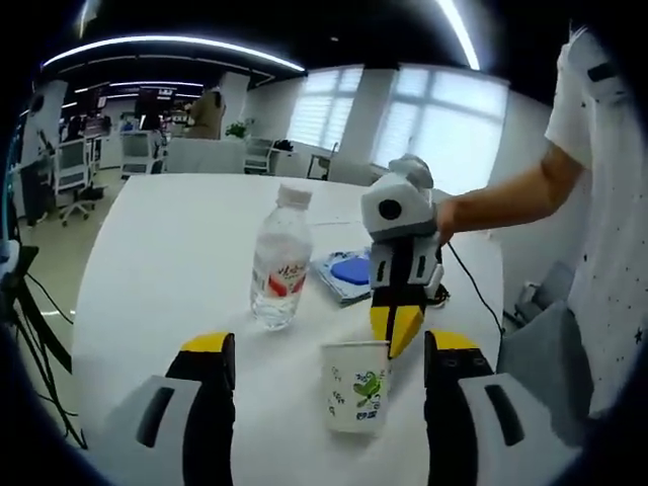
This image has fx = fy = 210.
Question: To pick up the bottle, how wide is it across?
A: 0.12 m
B: 0.25 m
C: 0.06 m
D: 0.03 m
Answer: C

Question: Determine whether the white table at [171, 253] or the bottle is closer to the camera.
A: the white table
B: the bottle
Answer: B

